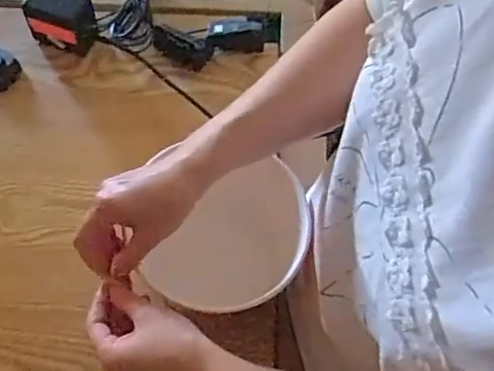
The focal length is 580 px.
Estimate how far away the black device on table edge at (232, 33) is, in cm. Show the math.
Endpoints: (206, 34), (266, 38)
Physical size ≈ 7.6 cm
Size in pixels = √((266 − 206)² + (38 − 34)²) = 60 px
Depth = focal length × physical size ÷ size in pixels = 580 × 7.6 ÷ 60 = 73.5 cm
